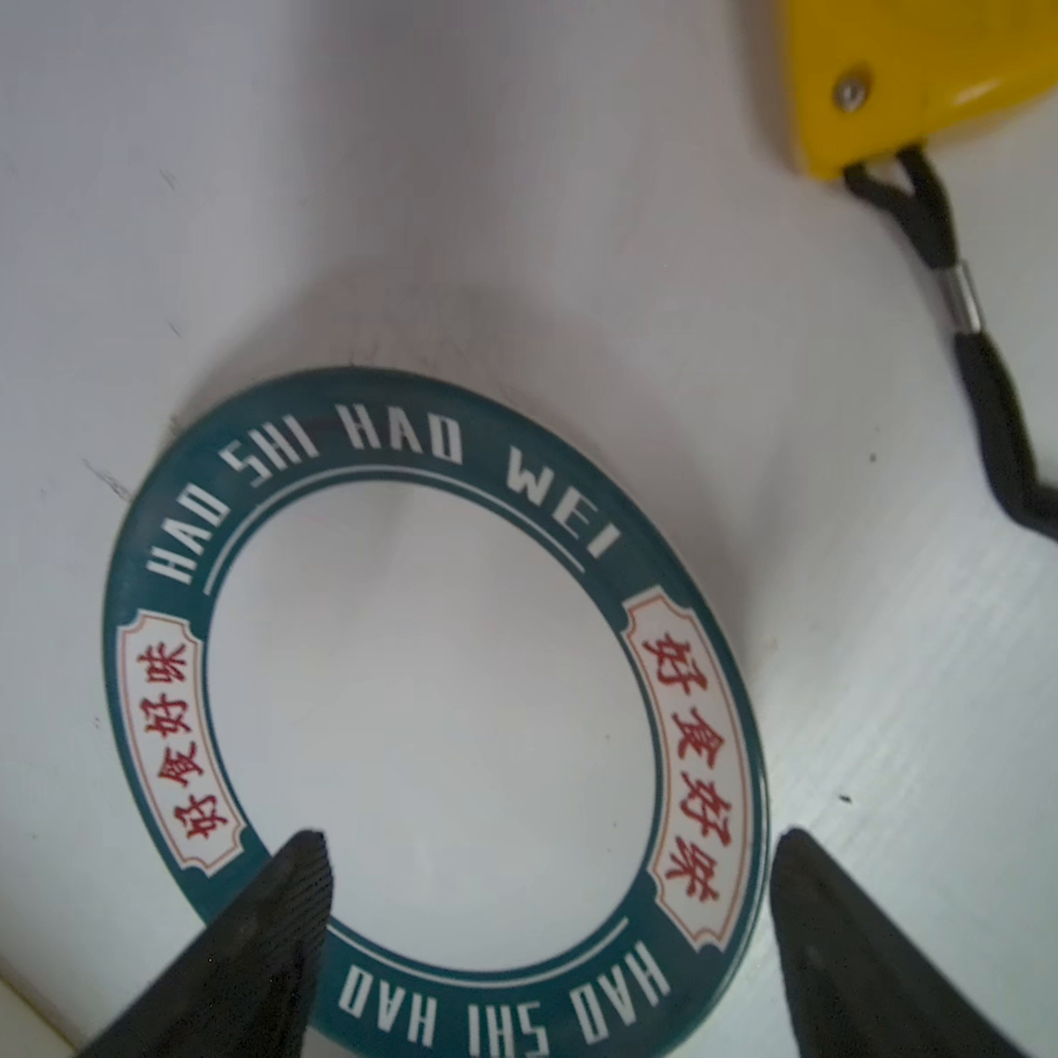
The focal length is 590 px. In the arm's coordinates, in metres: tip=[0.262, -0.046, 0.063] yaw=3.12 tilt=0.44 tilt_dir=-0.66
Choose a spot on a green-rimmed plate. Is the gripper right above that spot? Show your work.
Green-rimmed plate: pixel (432, 715)
Spot straight below the gripper: (631, 700)
Gap right in the image ≈ -0.055 m
Gap up in the image ≈ -0.013 m
Image right, in the arm's axes = (cos(yaw), sin(yaw)) = (cos(3.12), sin(3.12)) = (-1.000, 0.022)
Image up, in the arm's axes = (-sin(yaw), cos(yaw)) = (-0.022, -1.000)
Move = gap right · image right + gap up · image up = -0.055 · (-1.000, 0.022) + (-0.013) · (-0.022, -1.000) = (0.055, 0.012) m
Goal = tip + move = (0.262, -0.046) + (0.055, 0.012) = (0.317, -0.034) m
Distance to move = √(0.055² + 0.012²) = 0.056 m
Lined up (within 0.02 m)? 0.056 ≥ 0.02, so no
